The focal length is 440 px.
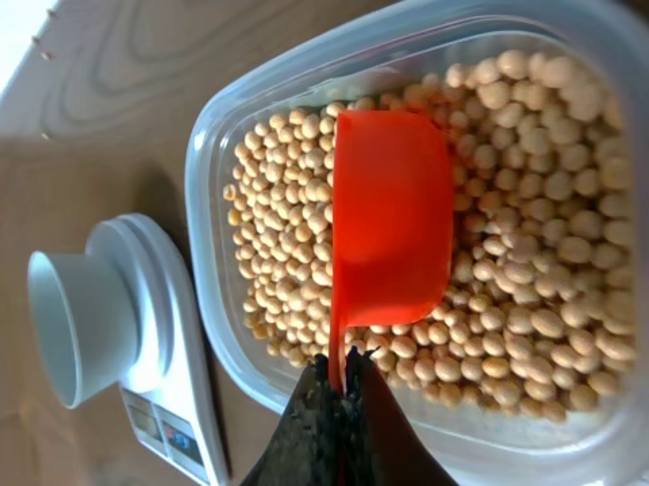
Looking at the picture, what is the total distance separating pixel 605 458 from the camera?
3.37 inches

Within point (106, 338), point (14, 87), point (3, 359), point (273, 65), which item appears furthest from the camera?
point (3, 359)

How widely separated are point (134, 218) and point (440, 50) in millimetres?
299

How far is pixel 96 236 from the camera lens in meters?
0.36

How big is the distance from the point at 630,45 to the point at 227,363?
0.16m

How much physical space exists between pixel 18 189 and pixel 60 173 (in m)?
0.25

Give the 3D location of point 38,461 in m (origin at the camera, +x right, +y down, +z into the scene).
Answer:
(-0.626, 0.478, 0.960)

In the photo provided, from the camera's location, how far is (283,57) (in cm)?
12.9

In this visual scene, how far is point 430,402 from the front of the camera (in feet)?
0.42

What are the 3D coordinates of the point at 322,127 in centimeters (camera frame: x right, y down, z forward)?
(-0.1, -4.0, 15.0)

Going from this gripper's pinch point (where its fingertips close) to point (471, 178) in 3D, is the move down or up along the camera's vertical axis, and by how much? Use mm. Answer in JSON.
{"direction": "up", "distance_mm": 52}

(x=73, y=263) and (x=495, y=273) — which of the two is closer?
(x=495, y=273)

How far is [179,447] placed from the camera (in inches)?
14.23

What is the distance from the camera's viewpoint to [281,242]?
170 mm

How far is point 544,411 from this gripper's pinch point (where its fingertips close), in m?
0.05

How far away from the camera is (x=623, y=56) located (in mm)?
75

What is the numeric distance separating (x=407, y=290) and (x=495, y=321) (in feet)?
0.09

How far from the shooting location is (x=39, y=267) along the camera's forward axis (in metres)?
0.34

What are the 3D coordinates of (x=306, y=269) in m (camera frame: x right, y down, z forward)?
(-0.007, 0.010, 0.163)

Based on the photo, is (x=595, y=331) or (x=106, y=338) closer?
(x=595, y=331)

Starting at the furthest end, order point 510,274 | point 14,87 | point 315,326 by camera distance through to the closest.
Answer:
point 14,87 > point 315,326 > point 510,274

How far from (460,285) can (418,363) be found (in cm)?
2.8

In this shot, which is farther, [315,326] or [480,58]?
[315,326]

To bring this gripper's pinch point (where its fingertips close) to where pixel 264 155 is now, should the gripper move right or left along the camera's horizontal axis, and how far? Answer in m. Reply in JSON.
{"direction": "left", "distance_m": 0.024}

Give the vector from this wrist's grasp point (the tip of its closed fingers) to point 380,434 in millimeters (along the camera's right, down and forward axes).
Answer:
(7, -7, -32)

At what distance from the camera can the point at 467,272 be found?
0.389 ft

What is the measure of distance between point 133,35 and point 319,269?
30.3 centimetres
